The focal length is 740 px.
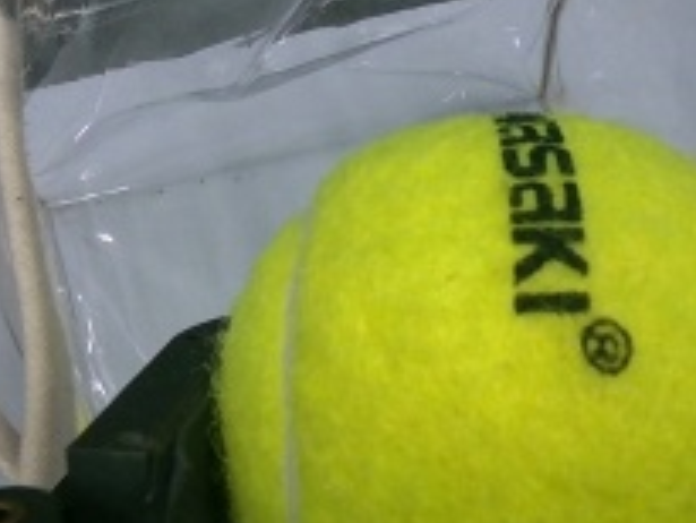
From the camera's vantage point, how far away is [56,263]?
1.080ft

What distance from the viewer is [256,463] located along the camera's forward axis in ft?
0.232

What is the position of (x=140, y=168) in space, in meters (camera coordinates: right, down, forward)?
(-0.089, -0.040, 0.342)

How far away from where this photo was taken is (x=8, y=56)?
0.384 ft

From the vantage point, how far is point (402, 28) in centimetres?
36.9

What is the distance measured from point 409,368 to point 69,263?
0.963 ft

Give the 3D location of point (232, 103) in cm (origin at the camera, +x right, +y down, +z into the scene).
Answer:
(-5.1, -7.1, 35.3)

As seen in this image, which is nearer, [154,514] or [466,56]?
[154,514]

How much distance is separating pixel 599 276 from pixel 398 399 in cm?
2.1

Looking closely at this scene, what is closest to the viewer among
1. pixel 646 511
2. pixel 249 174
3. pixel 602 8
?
pixel 646 511

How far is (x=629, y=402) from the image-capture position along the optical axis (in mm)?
58

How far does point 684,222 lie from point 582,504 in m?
0.029

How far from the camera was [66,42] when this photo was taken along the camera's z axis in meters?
0.369

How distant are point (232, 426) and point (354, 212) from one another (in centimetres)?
2.5

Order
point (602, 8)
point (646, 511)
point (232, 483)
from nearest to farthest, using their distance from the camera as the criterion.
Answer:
point (646, 511), point (232, 483), point (602, 8)

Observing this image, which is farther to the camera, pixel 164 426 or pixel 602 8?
pixel 602 8

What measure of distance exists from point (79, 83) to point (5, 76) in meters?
0.258

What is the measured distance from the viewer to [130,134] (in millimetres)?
347

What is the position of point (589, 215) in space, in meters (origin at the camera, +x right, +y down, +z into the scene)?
(0.023, -0.004, 0.067)

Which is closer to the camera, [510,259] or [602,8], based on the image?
[510,259]

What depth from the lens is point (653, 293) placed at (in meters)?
0.062

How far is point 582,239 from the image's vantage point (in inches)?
2.57
